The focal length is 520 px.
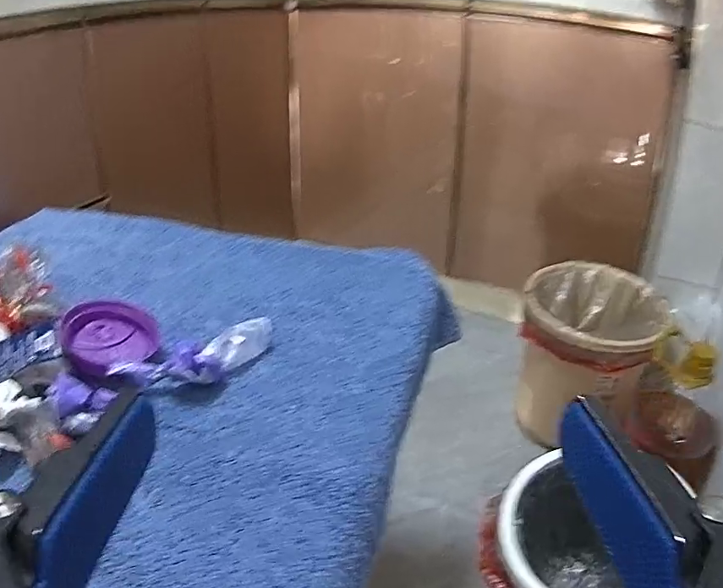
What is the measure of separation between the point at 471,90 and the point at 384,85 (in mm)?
209

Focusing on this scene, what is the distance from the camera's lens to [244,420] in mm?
348

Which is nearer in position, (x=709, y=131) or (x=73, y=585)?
(x=73, y=585)

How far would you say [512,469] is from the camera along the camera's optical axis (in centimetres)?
88.3

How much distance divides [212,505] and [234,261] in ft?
1.016

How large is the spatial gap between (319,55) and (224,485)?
44.07 inches

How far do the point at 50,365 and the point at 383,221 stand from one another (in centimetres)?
105.6

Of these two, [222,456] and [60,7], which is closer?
[222,456]

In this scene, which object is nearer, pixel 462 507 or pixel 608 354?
pixel 608 354

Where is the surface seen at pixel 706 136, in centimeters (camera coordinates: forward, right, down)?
(72.4, 59.4, -25.7)

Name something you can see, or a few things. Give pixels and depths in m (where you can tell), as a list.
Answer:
- clear liner [587, 350]
- black liner [566, 563]: 0.622 m

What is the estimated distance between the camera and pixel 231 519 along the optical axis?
0.276 m

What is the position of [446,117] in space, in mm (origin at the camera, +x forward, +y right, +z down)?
(1111, 192, -393)

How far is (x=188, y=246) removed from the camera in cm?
57.2

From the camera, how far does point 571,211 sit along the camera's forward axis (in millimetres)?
1085

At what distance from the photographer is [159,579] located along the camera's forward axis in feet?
0.772

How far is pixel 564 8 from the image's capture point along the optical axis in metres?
0.877

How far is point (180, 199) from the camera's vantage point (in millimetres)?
1019
